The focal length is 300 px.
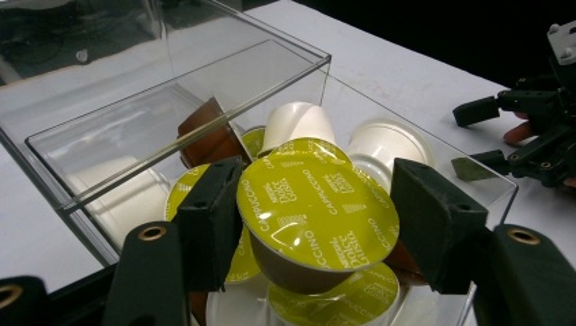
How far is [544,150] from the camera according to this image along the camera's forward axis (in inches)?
9.87

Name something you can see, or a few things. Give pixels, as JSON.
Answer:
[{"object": "clear box", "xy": [204, 107]}, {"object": "yellow-lidded pod", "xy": [313, 215]}]

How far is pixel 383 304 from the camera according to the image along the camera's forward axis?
11.3 centimetres

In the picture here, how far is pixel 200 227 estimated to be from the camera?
6.8cm
